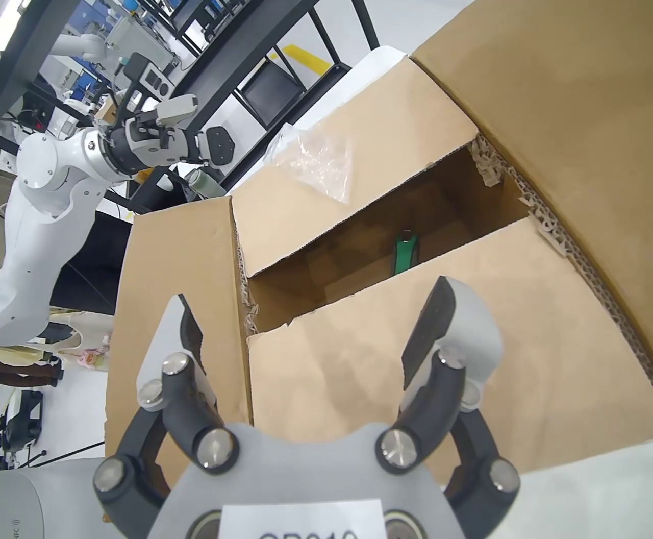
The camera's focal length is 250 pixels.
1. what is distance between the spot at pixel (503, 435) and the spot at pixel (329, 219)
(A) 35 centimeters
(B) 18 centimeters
(B) 18 centimeters
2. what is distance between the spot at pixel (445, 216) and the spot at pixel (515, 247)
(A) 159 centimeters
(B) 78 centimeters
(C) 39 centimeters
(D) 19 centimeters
(D) 19 centimeters
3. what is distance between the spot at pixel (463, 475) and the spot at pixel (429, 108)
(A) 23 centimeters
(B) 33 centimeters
(A) 23 centimeters
